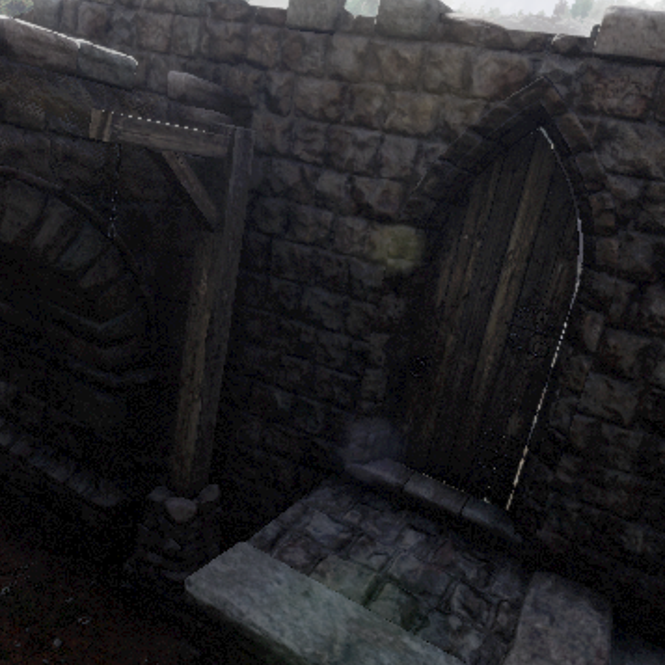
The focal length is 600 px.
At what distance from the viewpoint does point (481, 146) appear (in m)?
5.30

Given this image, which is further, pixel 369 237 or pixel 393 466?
pixel 393 466

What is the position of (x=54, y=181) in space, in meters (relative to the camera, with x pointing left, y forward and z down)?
(2.29, 5.22, -1.26)

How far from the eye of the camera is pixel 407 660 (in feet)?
14.0

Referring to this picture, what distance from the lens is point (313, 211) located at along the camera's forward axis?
624 cm

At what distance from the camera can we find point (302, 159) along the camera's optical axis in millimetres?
6177

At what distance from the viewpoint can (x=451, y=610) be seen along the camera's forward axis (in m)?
4.93

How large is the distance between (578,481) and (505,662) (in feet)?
5.69

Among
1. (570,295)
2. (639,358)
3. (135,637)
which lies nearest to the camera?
(639,358)

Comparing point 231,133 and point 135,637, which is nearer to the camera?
point 231,133

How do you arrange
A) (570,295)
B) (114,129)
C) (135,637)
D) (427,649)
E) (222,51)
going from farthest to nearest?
1. (222,51)
2. (135,637)
3. (570,295)
4. (427,649)
5. (114,129)

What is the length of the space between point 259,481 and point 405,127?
4343 mm

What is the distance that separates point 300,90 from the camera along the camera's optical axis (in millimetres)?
6028

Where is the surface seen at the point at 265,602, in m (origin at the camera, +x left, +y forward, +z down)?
(0.50, 4.62, 2.07)

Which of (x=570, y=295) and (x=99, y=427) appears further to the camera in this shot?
(x=99, y=427)

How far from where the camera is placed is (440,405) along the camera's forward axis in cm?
629

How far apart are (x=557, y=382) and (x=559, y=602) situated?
1.96 m

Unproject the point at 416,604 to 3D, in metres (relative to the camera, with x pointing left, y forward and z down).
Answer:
(-0.72, 4.93, 2.27)

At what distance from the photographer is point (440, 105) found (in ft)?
17.5

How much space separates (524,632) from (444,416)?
2227 millimetres

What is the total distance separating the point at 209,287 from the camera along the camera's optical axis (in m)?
5.53

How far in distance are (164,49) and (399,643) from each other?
638cm

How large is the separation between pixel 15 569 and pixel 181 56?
5654 mm
